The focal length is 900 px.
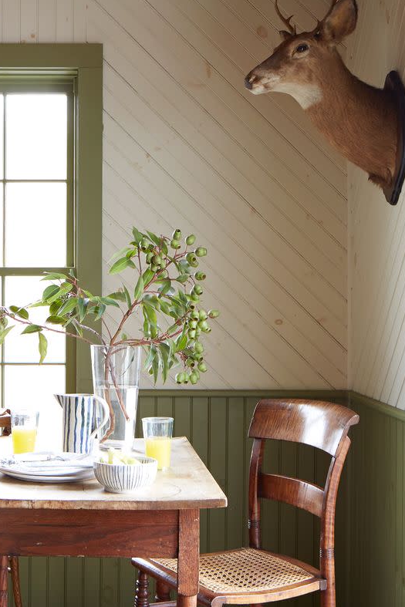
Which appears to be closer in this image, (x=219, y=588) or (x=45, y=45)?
(x=219, y=588)

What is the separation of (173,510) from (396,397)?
1.43 m

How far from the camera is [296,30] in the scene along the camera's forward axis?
433 centimetres

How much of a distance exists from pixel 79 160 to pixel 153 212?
425mm

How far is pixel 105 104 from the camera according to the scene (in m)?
4.23

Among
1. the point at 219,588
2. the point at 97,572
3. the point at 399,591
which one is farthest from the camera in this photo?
the point at 97,572

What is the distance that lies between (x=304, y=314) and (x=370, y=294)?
0.42m

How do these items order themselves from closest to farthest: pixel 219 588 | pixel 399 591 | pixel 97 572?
pixel 219 588
pixel 399 591
pixel 97 572

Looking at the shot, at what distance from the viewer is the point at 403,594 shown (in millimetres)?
3535

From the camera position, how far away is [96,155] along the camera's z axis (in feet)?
13.8

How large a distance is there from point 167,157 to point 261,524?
178cm

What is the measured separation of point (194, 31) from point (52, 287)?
71.4 inches

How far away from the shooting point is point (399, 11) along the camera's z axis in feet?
11.9

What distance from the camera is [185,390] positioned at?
14.0 feet

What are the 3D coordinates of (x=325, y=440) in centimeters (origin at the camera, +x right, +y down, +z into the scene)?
(42, 47, 312)

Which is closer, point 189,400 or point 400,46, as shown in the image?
point 400,46

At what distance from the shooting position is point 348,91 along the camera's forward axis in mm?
3651

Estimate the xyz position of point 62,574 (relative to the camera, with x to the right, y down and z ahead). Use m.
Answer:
(-0.66, 1.27, 4.20)

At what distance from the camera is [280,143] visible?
430cm

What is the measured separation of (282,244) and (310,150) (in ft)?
1.51

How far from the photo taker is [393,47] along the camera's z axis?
12.1 feet

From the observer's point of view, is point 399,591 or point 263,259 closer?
point 399,591

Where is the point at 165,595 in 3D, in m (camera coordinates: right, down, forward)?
(-0.14, 1.08, 3.35)
